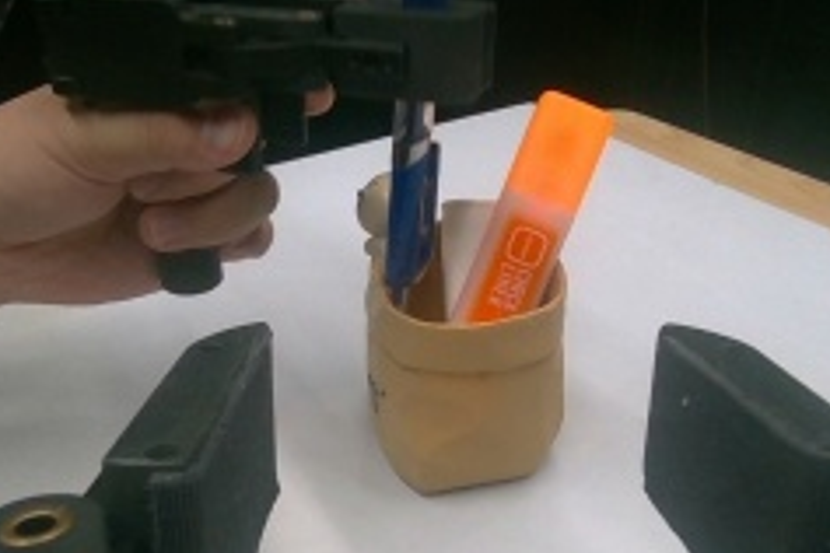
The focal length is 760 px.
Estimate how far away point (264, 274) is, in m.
0.42
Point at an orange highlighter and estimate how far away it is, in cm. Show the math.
Location: (527, 211)
Edges: (500, 202), (568, 230)
Apparent span = sqrt((568 - 500)^2 + (230 - 202)^2) = 74 px
True span ≈ 2.5 cm
Depth = focal length * true span / apparent span = 760 * 2.5 / 74 = 25.7 cm
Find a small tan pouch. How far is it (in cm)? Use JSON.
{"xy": [464, 390], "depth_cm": 25.0}
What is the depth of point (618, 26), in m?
1.43
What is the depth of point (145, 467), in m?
0.07
